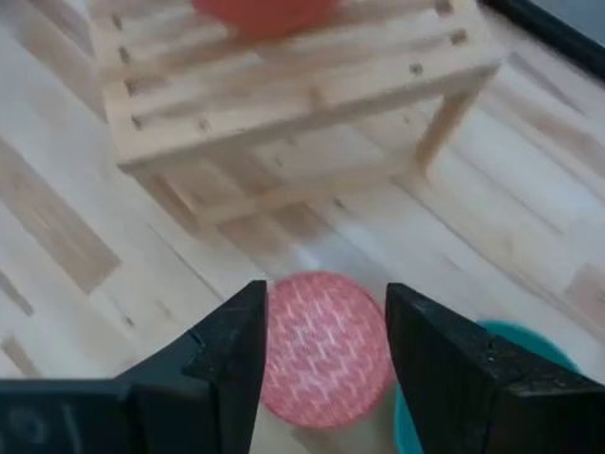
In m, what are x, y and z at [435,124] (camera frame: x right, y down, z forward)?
(0.117, -0.090, 0.363)

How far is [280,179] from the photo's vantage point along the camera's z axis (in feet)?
1.387

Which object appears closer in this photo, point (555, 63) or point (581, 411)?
point (581, 411)

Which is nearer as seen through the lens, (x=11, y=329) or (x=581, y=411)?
(x=581, y=411)

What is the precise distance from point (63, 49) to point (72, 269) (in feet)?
0.857

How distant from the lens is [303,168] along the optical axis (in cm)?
42.6

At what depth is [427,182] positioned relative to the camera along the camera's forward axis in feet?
1.386

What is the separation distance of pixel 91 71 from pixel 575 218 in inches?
21.34

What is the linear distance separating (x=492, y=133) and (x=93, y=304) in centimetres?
44.2

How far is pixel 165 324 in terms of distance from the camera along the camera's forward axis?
0.385 m

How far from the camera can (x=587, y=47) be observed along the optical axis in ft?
1.497

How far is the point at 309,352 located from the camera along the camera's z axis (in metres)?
0.316

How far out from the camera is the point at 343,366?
310 mm

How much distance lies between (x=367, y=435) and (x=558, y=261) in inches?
9.73

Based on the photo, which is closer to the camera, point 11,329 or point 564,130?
point 11,329

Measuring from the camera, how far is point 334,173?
0.424m

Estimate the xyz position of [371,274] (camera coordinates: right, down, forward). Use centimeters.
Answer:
(6.6, 4.6, 39.7)
